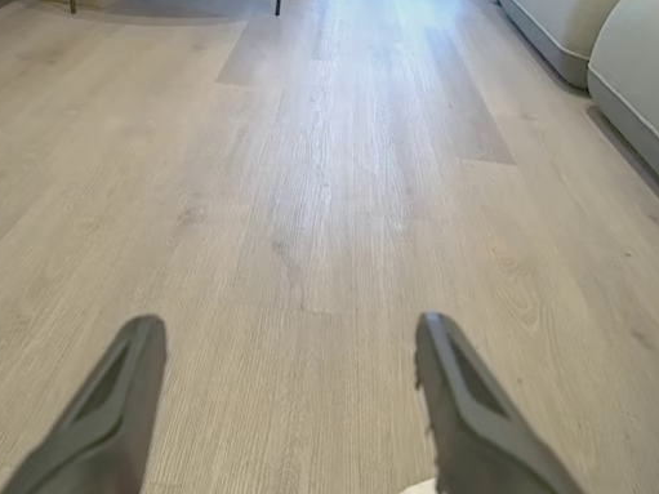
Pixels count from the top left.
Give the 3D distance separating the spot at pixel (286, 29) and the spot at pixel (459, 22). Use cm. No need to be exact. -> Somewhere around 74cm.
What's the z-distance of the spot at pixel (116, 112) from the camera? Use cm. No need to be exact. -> Maybe 142cm.
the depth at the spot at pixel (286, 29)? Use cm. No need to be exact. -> Looks like 217cm.
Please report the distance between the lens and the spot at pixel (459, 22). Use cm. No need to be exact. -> I'd estimate 249cm.
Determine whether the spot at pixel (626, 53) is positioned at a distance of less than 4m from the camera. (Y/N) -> Y
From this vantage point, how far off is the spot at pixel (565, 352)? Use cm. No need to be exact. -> That's 89cm.
